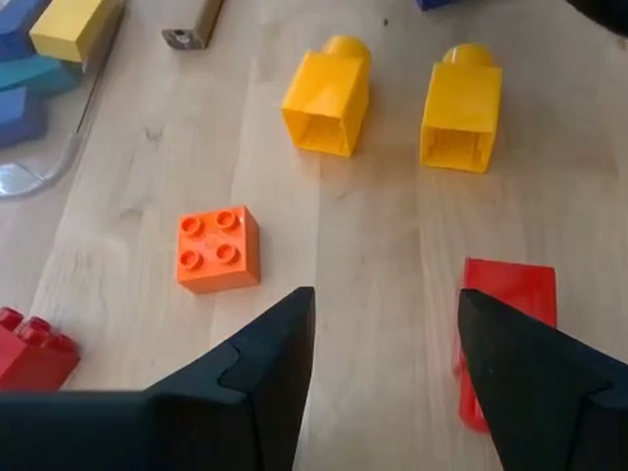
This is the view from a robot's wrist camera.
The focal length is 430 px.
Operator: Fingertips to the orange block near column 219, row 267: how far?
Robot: 0.096 meters
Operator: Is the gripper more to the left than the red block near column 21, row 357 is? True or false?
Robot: false
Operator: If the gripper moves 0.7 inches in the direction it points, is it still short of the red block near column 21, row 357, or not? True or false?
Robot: true
